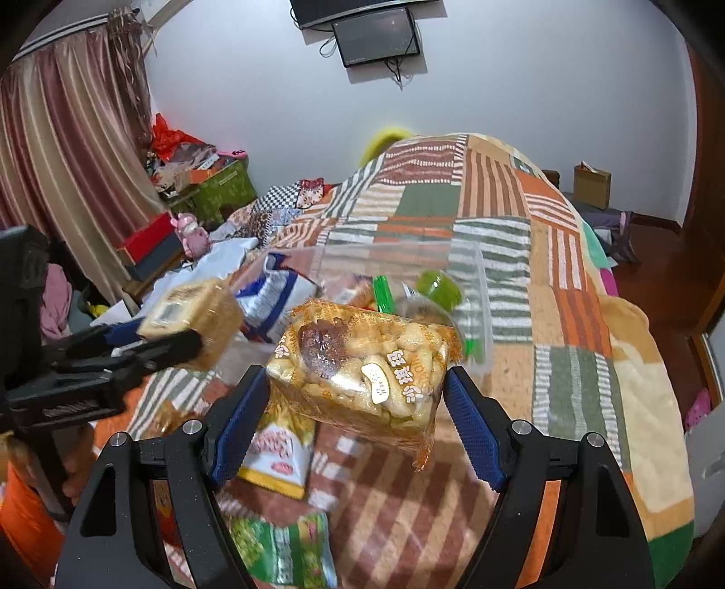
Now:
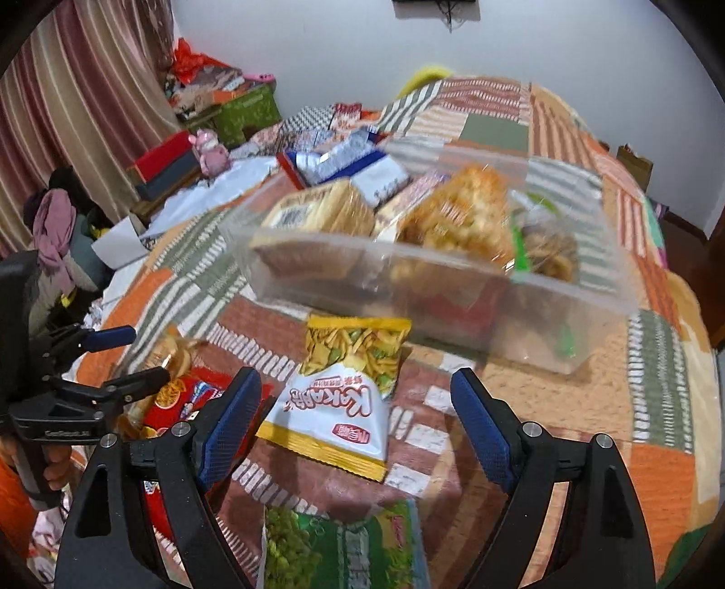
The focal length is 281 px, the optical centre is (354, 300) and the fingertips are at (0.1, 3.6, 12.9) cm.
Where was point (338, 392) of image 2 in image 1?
[272, 441]
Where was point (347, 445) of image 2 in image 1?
[280, 476]
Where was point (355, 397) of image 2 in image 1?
[283, 444]
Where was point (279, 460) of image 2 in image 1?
[242, 488]
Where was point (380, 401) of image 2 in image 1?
[300, 447]
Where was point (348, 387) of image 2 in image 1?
[278, 438]
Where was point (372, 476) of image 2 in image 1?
[296, 496]
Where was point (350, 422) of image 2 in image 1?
[281, 460]
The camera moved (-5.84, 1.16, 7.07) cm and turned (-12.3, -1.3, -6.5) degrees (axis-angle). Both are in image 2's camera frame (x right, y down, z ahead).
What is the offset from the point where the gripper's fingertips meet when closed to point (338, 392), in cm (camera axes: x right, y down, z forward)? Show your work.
Same point in image 1: (272, 441)
Lens distortion: too large to triangulate
Estimated depth ≈ 13.5 cm
Right of the camera ≈ -0.8 cm
Down from the camera ≈ 4.6 cm
Offset = (right, down, depth) − fingertips = (-0.8, 4.6, 13.5) − (0.1, 3.6, 12.9) = (-0.9, 1.0, 0.6) cm
Would the fingertips close on that exact spot? maybe
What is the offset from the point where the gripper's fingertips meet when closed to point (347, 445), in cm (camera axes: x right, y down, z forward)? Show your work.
Same point in image 1: (280, 476)
Lens distortion: too large to triangulate
Estimated depth ≈ 12.2 cm
Right of the camera ≈ -0.3 cm
Down from the camera ≈ 6.9 cm
Offset = (right, down, depth) − fingertips = (-0.3, 6.9, 12.2) − (0.1, 3.6, 12.9) = (-0.4, 3.3, -0.7) cm
Would the fingertips close on that exact spot? no
